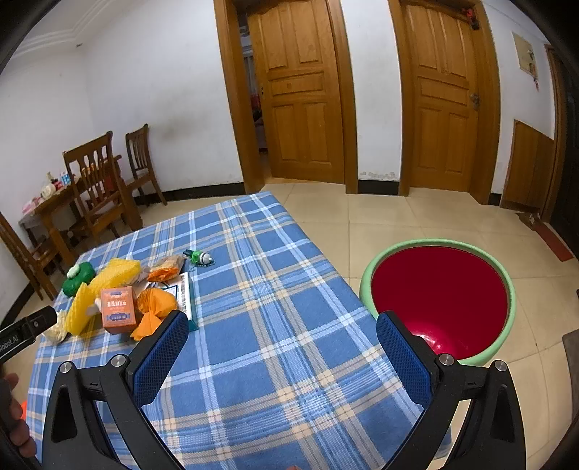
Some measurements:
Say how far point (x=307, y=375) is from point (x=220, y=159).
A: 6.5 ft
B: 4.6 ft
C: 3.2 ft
A: 6.5 ft
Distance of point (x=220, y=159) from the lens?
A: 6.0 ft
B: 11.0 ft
A: 6.0 ft
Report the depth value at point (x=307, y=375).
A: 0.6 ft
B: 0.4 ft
A: 0.6 ft
